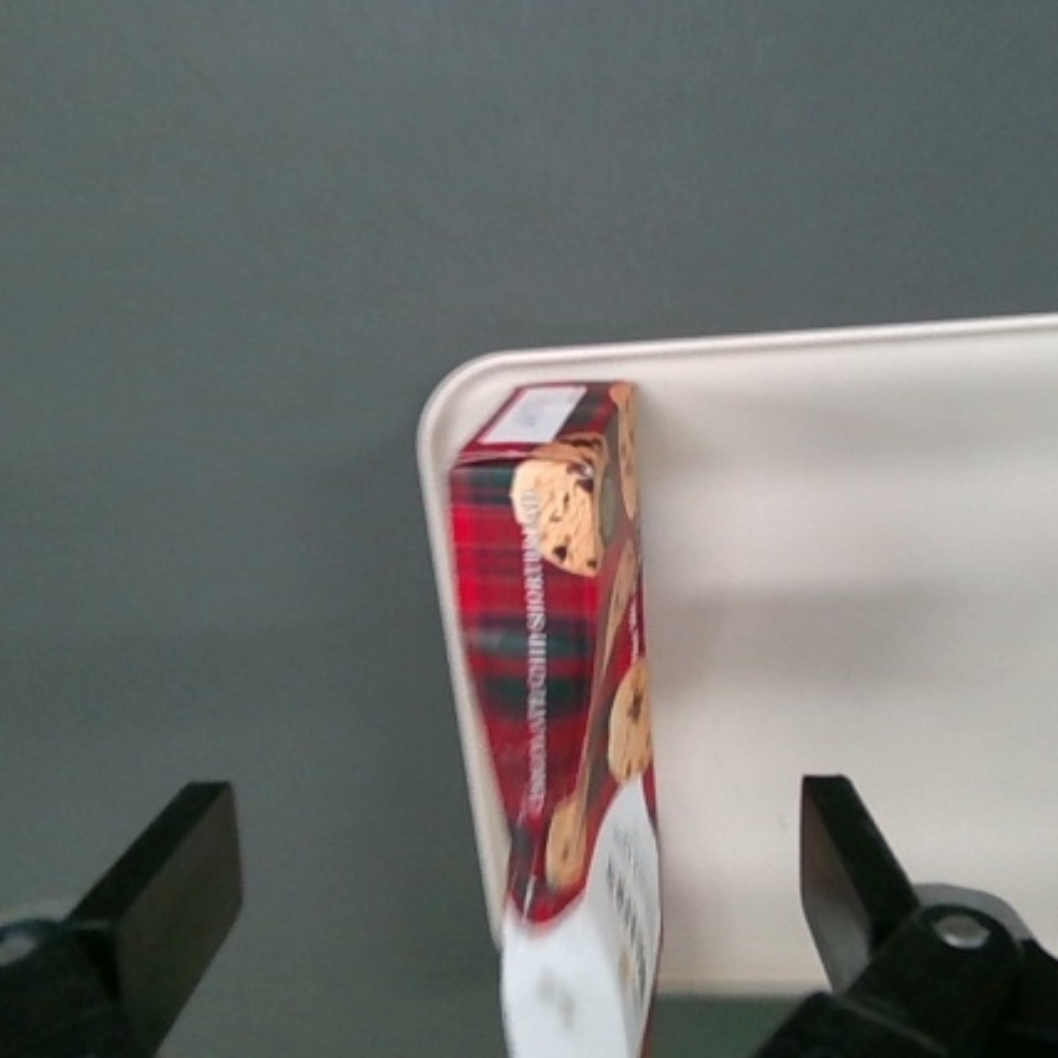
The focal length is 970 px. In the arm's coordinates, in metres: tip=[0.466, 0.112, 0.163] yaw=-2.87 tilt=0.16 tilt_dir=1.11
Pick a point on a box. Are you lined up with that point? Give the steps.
Box: pixel (555, 661)
Where the gripper would land: (511, 783)
Offset right in the image ≈ 0.008 m
Offset up in the image ≈ 0.026 m
Image right, in the arm's axes = (cos(yaw), sin(yaw)) = (cos(-2.87), sin(-2.87)) = (-0.963, -0.268)
Image up, in the arm's axes = (-sin(yaw), cos(yaw)) = (0.268, -0.963)
Move = offset right * image right + offset up * image up = 0.008 * (-0.963, -0.268) + 0.026 * (0.268, -0.963) = (-0.001, -0.027) m
Goal = tip + move = (0.466, 0.112) + (-0.001, -0.027) = (0.465, 0.085) m
Distance to move = sqrt((-0.001)^2 + (-0.027)^2) = 0.027 m
Lined up (within 0.02 m)? 0.027 >= 0.02, so no
